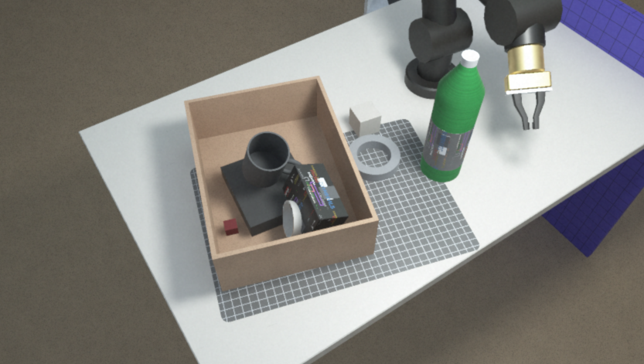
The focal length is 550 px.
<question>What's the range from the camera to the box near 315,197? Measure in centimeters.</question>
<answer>About 100 centimetres.</answer>
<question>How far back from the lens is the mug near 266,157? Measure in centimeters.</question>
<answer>About 114 centimetres.</answer>
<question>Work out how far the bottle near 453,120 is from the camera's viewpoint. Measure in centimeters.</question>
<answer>About 103 centimetres.</answer>
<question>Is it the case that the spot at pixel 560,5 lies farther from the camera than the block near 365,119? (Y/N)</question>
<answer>N.</answer>
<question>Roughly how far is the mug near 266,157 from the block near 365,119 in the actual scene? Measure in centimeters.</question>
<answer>About 24 centimetres.</answer>
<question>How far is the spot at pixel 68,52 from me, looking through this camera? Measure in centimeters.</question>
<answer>About 250 centimetres.</answer>
